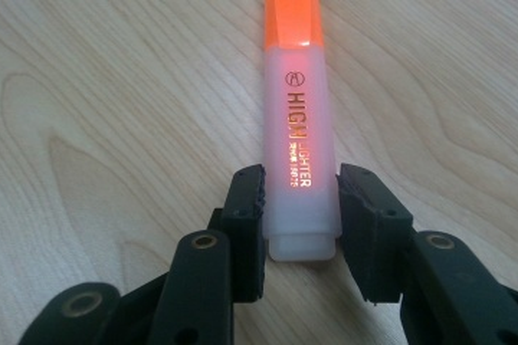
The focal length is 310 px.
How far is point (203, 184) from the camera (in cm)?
11.7
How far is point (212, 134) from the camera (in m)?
0.125
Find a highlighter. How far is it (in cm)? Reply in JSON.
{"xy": [301, 223], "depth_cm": 8.6}
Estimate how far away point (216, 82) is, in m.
0.134
